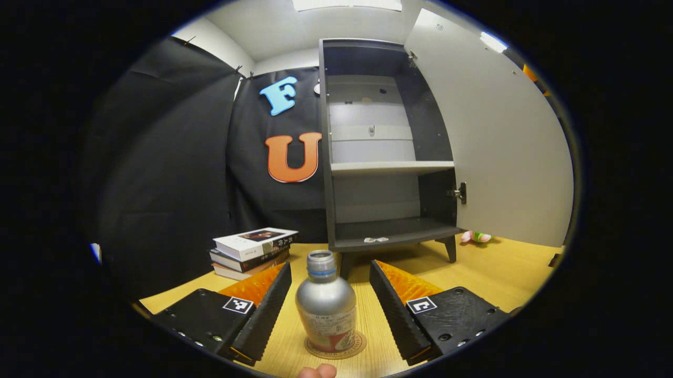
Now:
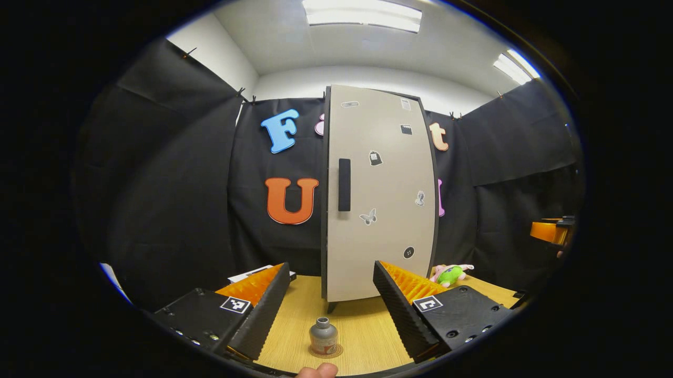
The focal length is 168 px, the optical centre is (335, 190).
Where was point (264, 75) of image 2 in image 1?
[259, 61]
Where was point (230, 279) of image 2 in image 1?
[220, 242]
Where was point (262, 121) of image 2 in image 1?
[261, 89]
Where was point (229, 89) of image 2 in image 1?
[227, 67]
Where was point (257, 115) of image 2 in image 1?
[255, 87]
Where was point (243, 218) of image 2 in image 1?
[243, 182]
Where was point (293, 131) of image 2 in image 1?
[292, 94]
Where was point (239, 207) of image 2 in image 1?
[238, 170]
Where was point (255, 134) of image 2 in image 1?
[254, 102]
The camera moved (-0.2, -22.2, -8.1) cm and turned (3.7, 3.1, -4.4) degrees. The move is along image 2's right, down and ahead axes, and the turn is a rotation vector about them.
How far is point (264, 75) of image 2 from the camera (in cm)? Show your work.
Same point in image 1: (259, 61)
Lens distortion: too large to triangulate
Depth by eye ≈ 142.0 cm
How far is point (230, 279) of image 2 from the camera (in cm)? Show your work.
Same point in image 1: (220, 242)
Lens distortion: too large to triangulate
Depth by eye ≈ 47.6 cm
